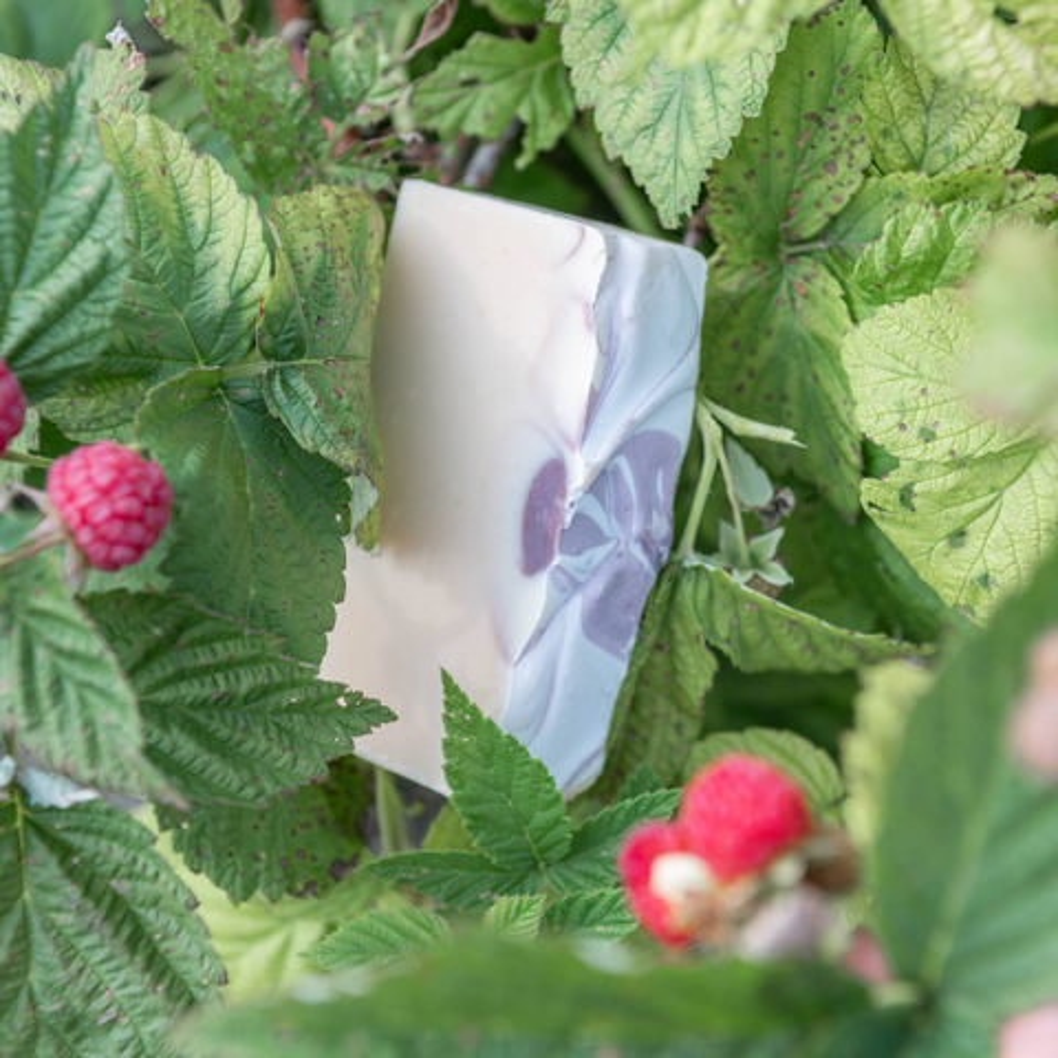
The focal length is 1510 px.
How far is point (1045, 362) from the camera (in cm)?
17.3
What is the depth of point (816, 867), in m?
0.188
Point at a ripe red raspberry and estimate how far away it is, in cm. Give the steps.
Position in the image: (743, 816)
Edges: (682, 823), (807, 805)
Size in the image = sqrt((807 - 682)^2 + (823 - 805)^2) = 126 px
Actual size ≈ 1.6 cm
Depth = focal length * actual size / size in the image = 1510 * 1.6 / 126 = 19.2 cm
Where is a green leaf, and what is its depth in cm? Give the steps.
Position in the image: (556, 1003)
Edges: (199, 1030), (860, 990)
Size in the image = sqrt((860 - 199)^2 + (1030 - 990)^2) = 662 px
Actual size ≈ 7.7 cm
Depth = focal length * actual size / size in the image = 1510 * 7.7 / 662 = 17.6 cm
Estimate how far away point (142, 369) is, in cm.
25.8
